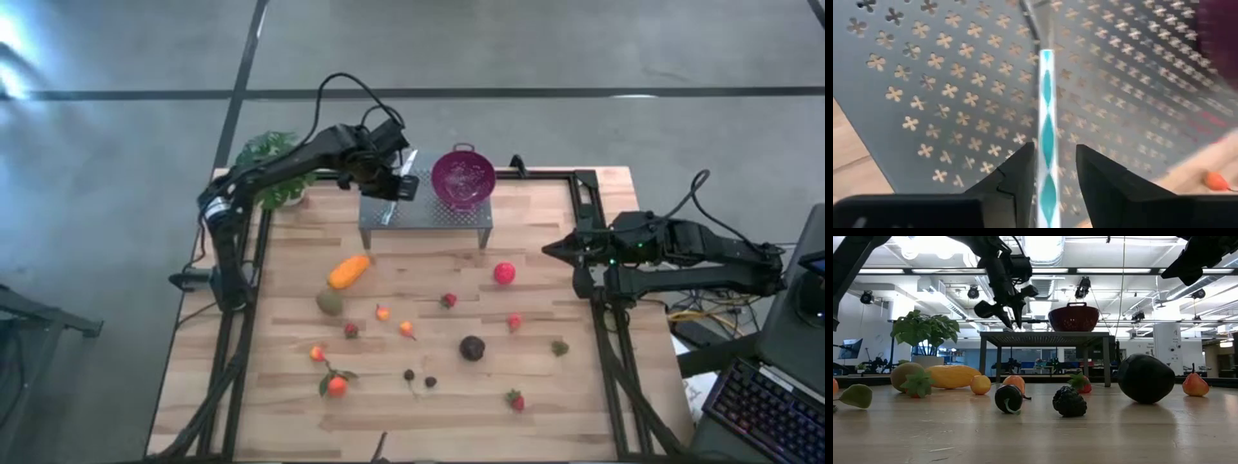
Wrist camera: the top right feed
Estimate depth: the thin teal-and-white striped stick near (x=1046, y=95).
11.7 cm

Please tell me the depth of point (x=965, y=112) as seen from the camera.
10.4 cm

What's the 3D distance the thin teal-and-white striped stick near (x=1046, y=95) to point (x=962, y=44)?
5.1 cm

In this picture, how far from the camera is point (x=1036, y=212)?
12.1 cm

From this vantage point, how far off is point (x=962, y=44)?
10.2 cm

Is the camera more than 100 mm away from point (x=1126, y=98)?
Yes

